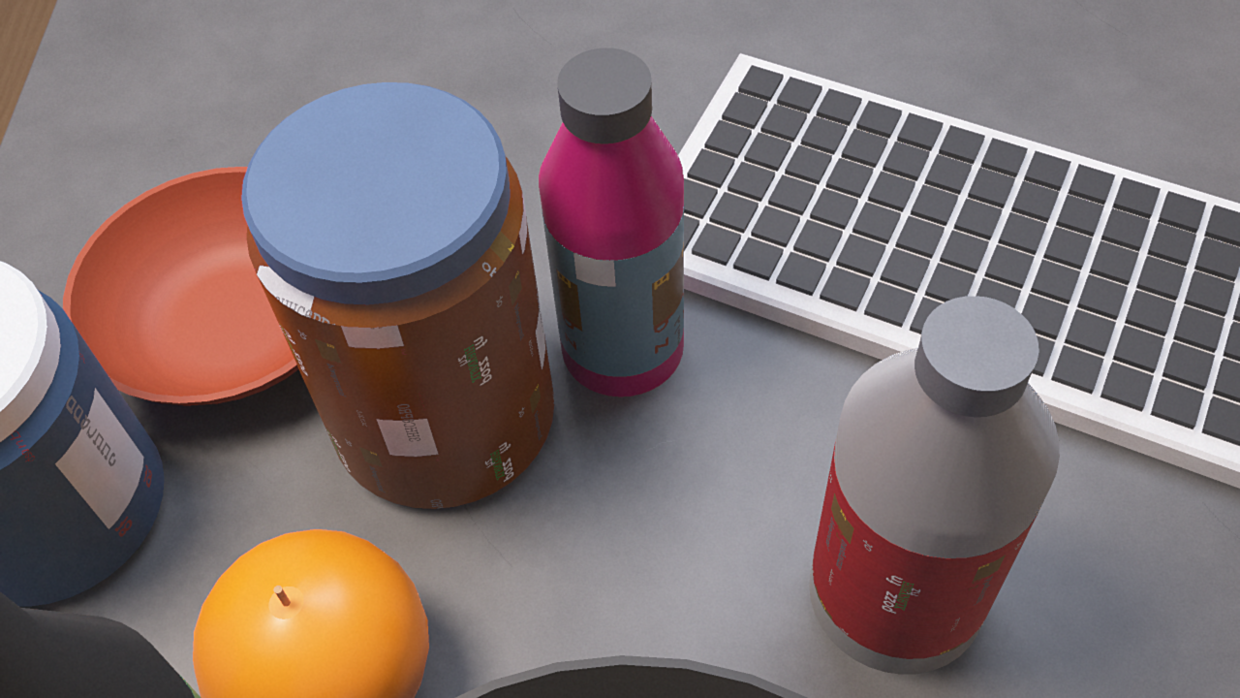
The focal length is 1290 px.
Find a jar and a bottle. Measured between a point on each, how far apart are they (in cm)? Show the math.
Jar: at (405, 289), depth ~ 38.3 cm
Bottle: at (614, 228), depth ~ 43.3 cm
Difference across the image ~ 6.6 cm
Depth difference = 43.3 - 38.3 = 5.0 cm
Straight-line distance = sqrt(difference across the image**2 + depth difference**2) = sqrt(6.6**2 + 5.0**2) = 8.3 cm
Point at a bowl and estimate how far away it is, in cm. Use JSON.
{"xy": [178, 297], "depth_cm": 55.3}
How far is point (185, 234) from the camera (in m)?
0.56
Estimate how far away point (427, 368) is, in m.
0.41
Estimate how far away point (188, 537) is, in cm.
49.3
